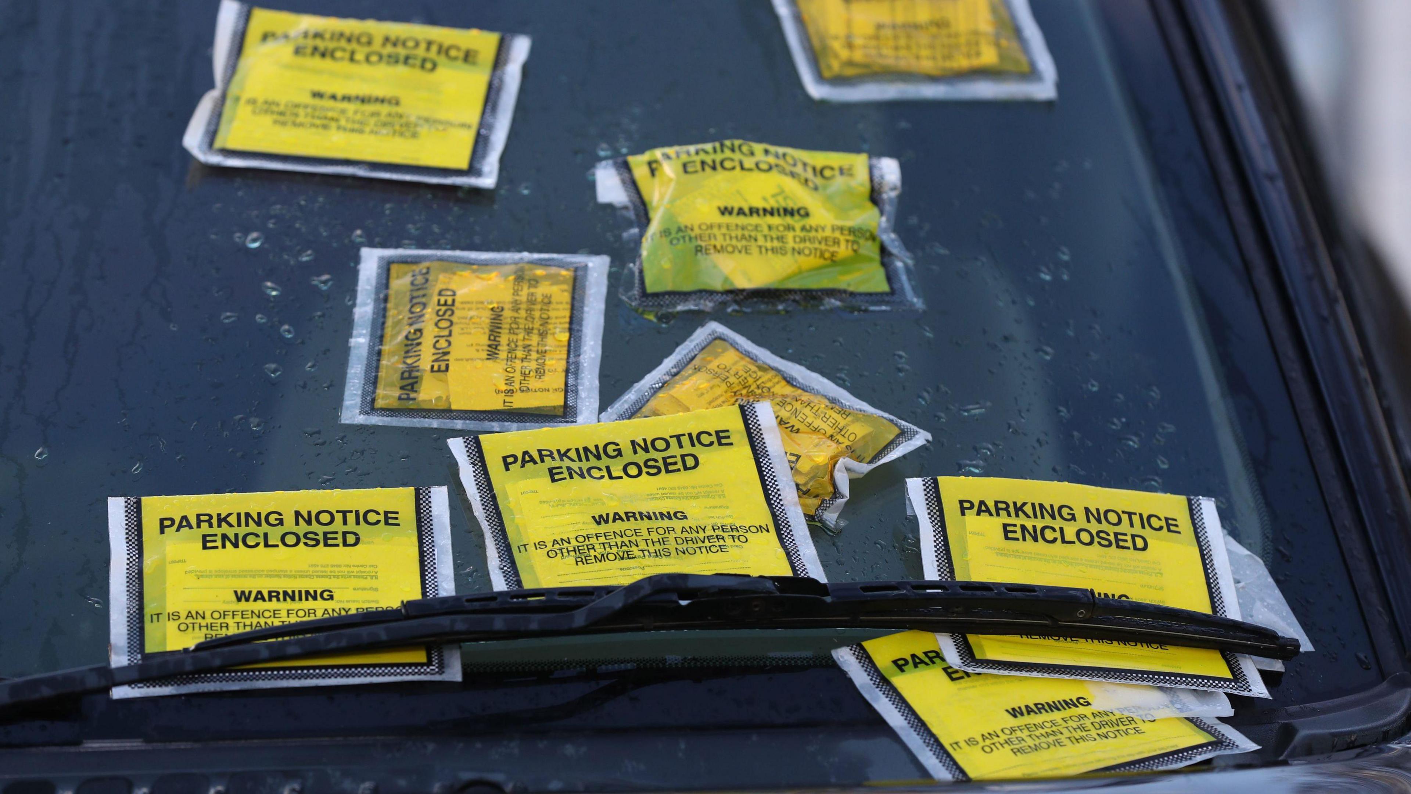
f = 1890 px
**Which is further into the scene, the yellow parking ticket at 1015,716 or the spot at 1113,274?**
the spot at 1113,274

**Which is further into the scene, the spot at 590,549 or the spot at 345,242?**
the spot at 345,242

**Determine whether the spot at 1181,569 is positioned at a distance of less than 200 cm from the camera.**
yep

